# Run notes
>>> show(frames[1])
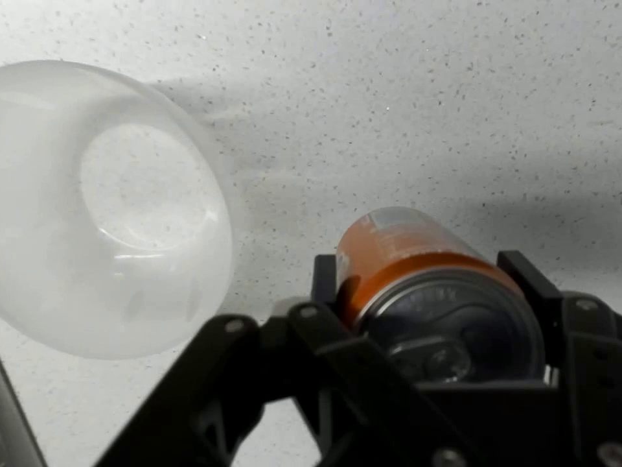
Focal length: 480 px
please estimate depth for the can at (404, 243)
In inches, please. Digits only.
5.9
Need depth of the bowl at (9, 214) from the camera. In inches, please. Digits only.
14.1
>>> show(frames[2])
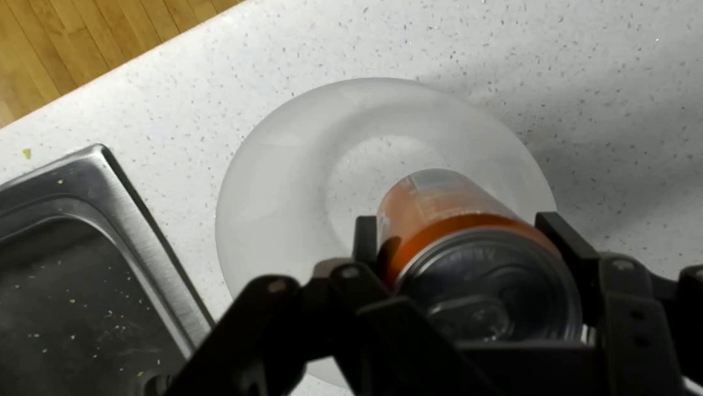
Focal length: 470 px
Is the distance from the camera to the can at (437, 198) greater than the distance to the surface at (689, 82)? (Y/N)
N
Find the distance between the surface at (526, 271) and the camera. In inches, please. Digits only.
4.9
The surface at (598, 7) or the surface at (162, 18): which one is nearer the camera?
surface at (598, 7)
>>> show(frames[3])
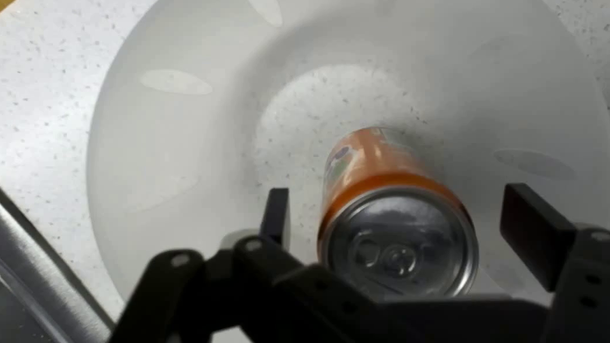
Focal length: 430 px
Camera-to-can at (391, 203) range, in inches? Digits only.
5.8
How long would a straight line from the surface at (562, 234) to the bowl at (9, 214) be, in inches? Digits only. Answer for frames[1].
16.3
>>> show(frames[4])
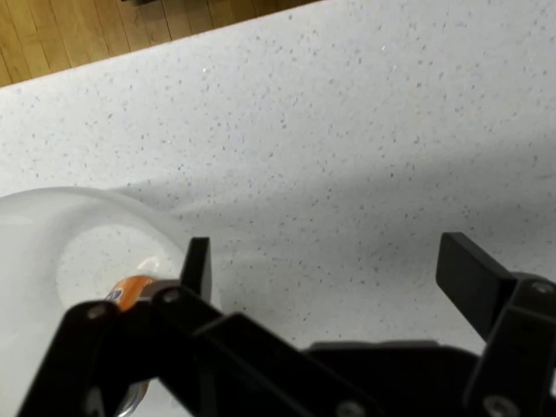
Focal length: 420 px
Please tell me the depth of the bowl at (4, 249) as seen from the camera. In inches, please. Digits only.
11.8
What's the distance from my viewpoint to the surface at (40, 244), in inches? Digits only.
12.9
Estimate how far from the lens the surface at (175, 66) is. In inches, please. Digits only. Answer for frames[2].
13.7
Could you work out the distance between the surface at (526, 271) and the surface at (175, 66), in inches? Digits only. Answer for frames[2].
12.1
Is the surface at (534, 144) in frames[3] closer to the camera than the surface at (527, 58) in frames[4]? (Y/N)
Y
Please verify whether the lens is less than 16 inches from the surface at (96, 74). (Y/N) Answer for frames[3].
Y
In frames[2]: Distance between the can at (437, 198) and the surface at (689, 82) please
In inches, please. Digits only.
9.5
